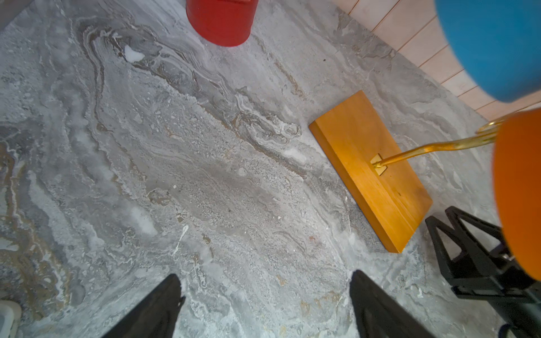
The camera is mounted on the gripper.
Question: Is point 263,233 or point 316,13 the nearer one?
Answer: It looks like point 263,233 is nearer.

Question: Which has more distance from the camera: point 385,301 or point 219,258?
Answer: Point 219,258, it's more distant.

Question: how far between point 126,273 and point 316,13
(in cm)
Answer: About 46.3 cm apart.

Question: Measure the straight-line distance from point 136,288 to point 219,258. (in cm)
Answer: About 7.7 cm apart.

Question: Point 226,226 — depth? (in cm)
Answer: That's 21.4 cm.

